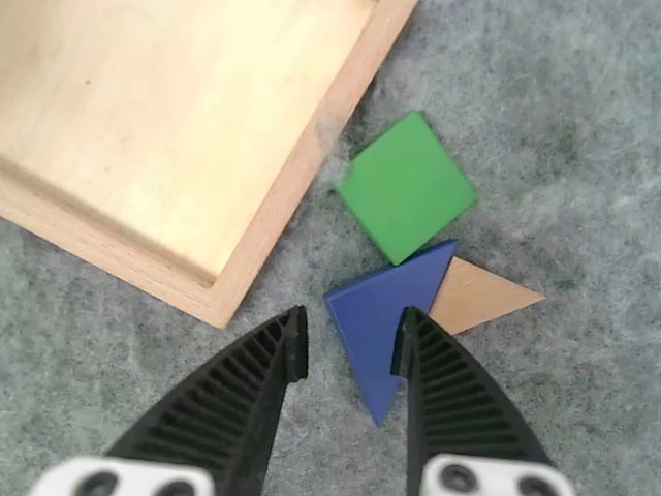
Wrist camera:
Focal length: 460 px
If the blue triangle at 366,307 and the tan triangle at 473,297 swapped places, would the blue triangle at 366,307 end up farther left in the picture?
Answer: no
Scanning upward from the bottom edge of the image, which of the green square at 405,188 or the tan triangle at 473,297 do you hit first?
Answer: the tan triangle
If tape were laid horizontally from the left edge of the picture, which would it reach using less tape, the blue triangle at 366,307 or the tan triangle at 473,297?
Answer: the blue triangle
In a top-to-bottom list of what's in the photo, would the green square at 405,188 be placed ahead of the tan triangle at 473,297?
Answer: yes
